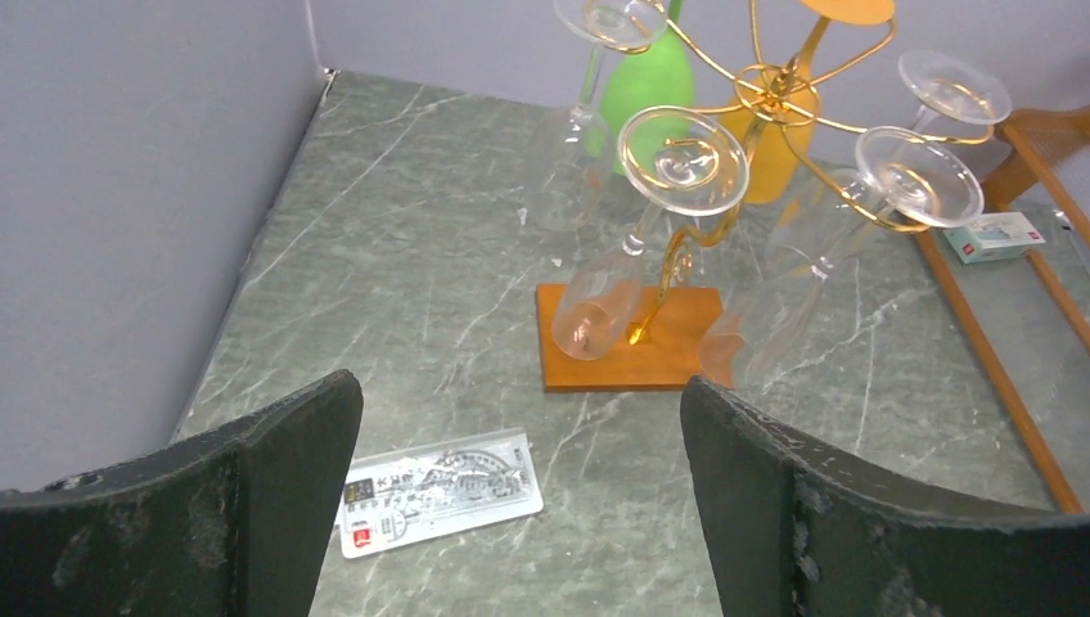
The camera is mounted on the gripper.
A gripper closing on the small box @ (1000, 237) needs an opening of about 6.3 centimeters.
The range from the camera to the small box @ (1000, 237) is 72.5 centimeters.
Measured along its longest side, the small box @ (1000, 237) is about 11.6 centimeters.
